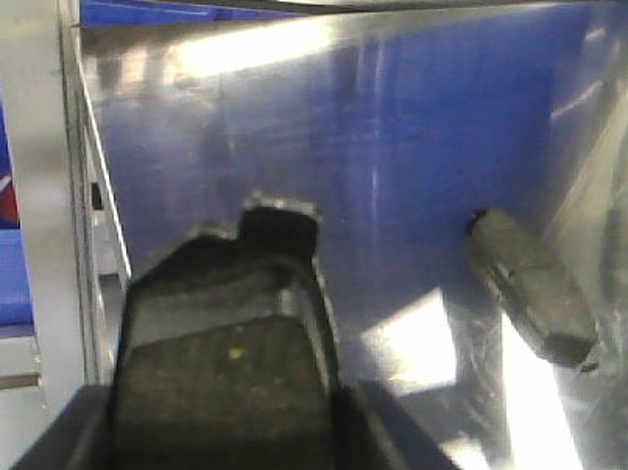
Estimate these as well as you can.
Input: What distance is the surface at (25, 84) from the camera at, in inches?
Output: 22.5
Input: Which has the larger distance to the camera, the surface at (122, 89) or the surface at (3, 329)?
Output: surface at (3, 329)
Input: distance camera the shiny steel table at (405, 122)
I need it in inches.
Output: 21.6
Input: Guess how far the surface at (282, 190) is from the lens. I need it in inches.
Output: 18.7
Input: Please compare the surface at (348, 378) and the surface at (359, 185) and say which is nearer to the camera.
Output: surface at (348, 378)
Input: How distant is the shiny steel table at (405, 122) from the surface at (25, 84), in inches?
Output: 11.3
Input: Is distance camera to the surface at (337, 80) smaller than 10in?
Output: no
